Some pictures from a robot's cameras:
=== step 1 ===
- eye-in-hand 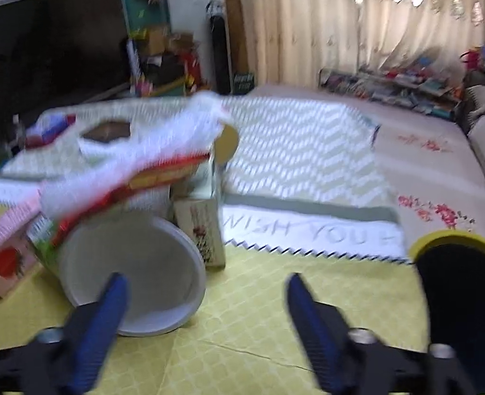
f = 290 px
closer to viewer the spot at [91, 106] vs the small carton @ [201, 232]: The small carton @ [201, 232].
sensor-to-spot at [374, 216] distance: 275 mm.
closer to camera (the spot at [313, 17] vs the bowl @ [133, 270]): The bowl @ [133, 270].
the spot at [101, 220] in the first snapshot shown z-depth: 162 mm.
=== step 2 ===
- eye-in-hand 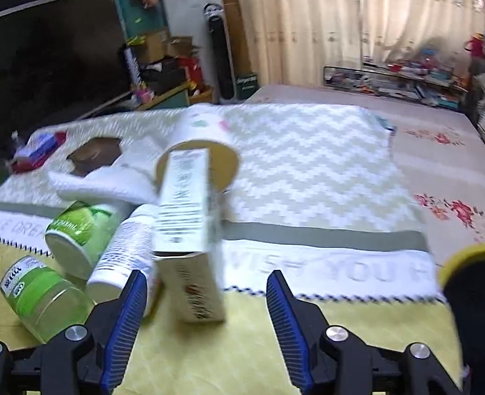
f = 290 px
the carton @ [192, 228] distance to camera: 157 mm.
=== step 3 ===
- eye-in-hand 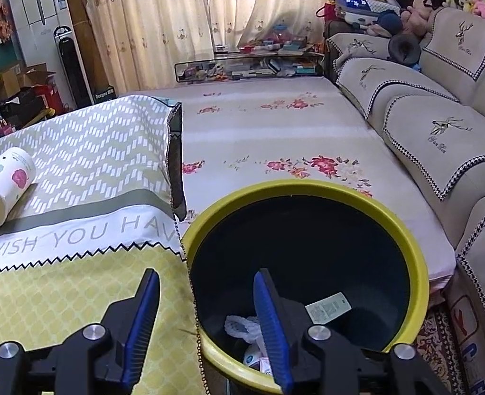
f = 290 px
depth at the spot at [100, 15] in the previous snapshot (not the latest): 1524 mm.
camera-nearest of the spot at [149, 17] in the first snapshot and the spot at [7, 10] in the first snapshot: The spot at [7, 10] in the first snapshot.
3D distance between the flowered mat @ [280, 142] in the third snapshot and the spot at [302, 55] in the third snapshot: 1326 mm.
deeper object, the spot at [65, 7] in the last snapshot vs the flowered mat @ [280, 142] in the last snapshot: The spot at [65, 7] in the last snapshot.
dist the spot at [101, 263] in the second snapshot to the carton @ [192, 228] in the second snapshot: 75 mm.
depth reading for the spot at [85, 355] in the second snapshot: 63 mm.
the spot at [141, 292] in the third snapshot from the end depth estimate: 185 mm.
